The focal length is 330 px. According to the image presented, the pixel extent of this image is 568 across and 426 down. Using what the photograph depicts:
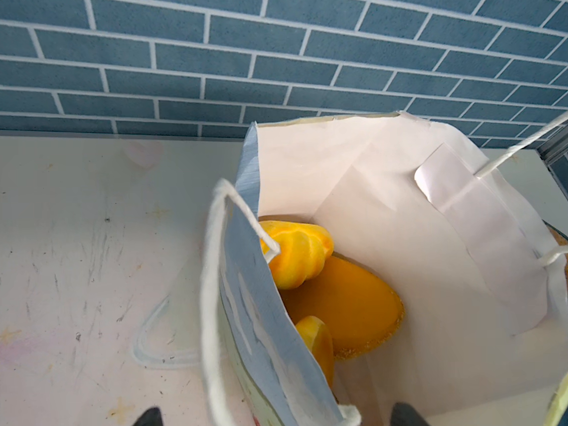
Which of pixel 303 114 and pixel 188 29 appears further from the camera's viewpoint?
pixel 303 114

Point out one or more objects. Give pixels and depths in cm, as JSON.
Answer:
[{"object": "flat oval loaf", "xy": [354, 314], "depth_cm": 28.4}, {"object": "ridged roll", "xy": [296, 252], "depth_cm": 27.3}]

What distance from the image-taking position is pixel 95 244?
404 mm

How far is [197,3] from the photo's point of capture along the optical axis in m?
0.364

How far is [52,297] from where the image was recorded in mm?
364

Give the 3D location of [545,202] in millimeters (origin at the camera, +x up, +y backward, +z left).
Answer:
(19, -687, -525)

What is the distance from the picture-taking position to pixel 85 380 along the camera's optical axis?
0.333 metres

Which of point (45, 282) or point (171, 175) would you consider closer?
point (45, 282)

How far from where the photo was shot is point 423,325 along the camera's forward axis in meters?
0.273

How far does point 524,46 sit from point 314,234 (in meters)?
0.478

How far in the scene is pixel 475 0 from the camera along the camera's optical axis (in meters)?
0.437

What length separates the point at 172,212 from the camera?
0.453 meters

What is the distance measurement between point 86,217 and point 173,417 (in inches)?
9.76

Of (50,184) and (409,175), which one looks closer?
(409,175)

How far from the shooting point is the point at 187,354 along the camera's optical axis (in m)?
0.368

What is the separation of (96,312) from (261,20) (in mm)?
362

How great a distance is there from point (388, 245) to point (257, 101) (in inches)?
11.93

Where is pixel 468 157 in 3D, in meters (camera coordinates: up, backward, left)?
(0.033, -0.221, -0.120)
